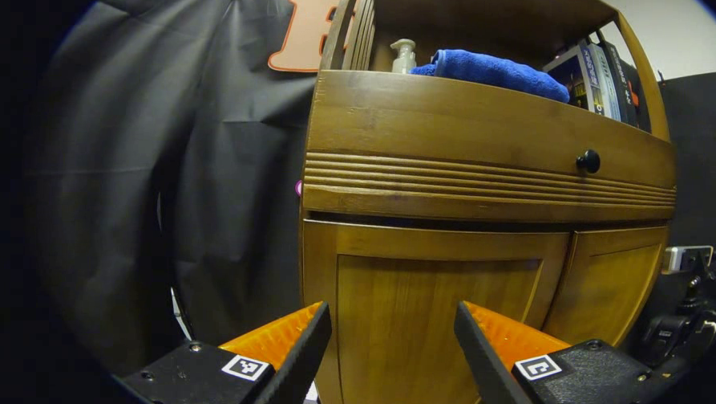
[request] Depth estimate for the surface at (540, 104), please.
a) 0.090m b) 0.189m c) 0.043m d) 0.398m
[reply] b
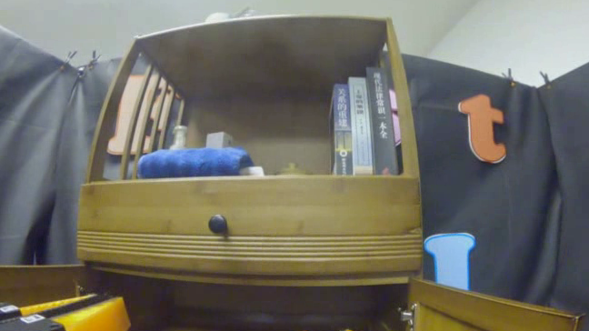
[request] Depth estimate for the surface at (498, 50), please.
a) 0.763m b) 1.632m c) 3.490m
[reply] b
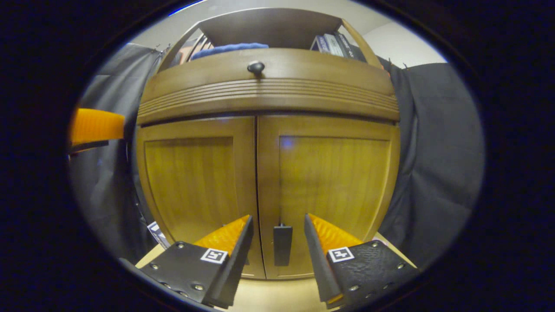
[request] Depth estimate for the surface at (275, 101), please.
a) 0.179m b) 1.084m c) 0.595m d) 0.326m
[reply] a
